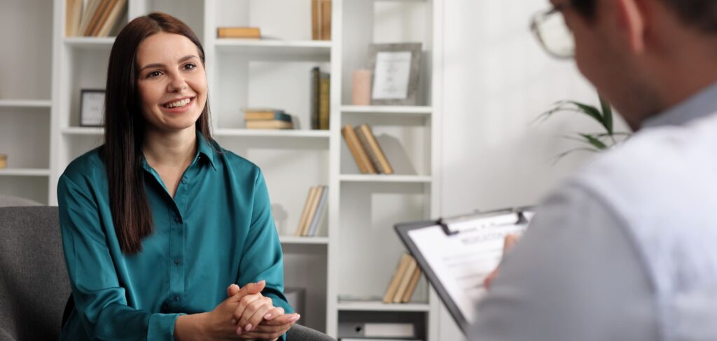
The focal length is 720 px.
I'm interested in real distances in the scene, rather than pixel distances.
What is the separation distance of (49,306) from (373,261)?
2.08 m

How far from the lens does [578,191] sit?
0.42 metres

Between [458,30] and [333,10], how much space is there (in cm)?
65

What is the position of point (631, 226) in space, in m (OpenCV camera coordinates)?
(0.15, 0.03, 0.40)

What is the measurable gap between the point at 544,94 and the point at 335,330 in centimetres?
155

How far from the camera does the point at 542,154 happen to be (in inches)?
141

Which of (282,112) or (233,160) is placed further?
(282,112)

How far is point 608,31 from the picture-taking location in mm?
513

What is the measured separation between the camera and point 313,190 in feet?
11.3

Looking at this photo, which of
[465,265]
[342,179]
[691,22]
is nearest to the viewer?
[691,22]

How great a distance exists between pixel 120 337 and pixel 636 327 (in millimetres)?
1394

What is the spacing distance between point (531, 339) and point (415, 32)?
336cm

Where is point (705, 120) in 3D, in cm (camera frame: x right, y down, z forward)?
(22, -3, 46)

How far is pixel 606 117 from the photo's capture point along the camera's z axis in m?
3.27

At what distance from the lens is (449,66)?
356 centimetres

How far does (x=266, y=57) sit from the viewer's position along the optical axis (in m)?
3.67

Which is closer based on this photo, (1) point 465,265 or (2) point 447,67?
(1) point 465,265

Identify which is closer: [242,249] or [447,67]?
[242,249]

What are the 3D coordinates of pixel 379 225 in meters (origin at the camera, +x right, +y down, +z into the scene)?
(0.11, 0.29, 3.70)

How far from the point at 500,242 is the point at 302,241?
2559mm

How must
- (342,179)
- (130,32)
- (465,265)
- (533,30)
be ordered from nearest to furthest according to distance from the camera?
(533,30), (465,265), (130,32), (342,179)

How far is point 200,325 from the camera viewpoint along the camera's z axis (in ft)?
5.13

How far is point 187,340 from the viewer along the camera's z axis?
157 cm
